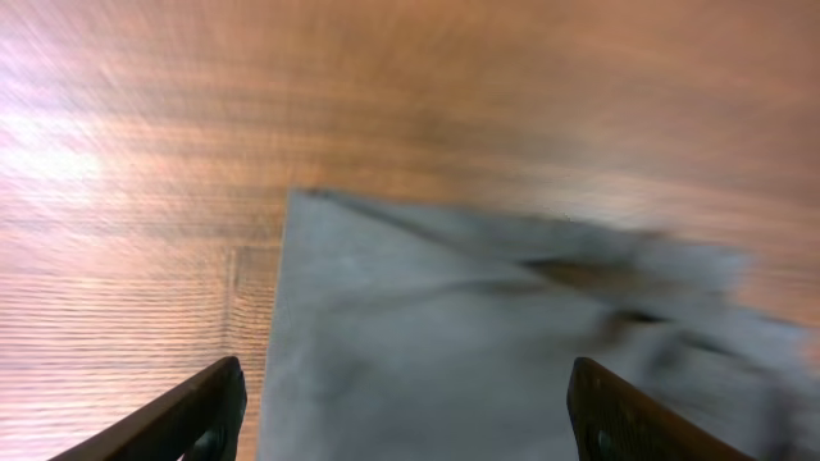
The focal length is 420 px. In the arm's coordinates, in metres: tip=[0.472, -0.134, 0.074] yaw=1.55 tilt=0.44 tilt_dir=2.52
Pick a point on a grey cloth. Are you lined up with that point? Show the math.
Grey cloth: pixel (445, 302)
Where the gripper would land: (357, 291)
Gap right in the picture: about 0.039 m
Gap up in the picture: about -0.007 m
Picture right, in the arm's axes = (cos(yaw), sin(yaw)) = (cos(1.55), sin(1.55)) = (0.021, 1.000)
Picture up, in the arm's axes = (-sin(yaw), cos(yaw)) = (-1.000, 0.021)
Move = gap right * picture right + gap up * picture up = 0.039 * (0.021, 1.000) + (-0.007) * (-1.000, 0.021) = (0.008, 0.039) m
New position = tip + move = (0.472, -0.134) + (0.008, 0.039) = (0.480, -0.095) m
Distance to move = sqrt(0.008^2 + 0.039^2) = 0.040 m
Lined up (within 0.02 m)? 0.040 >= 0.02, so no
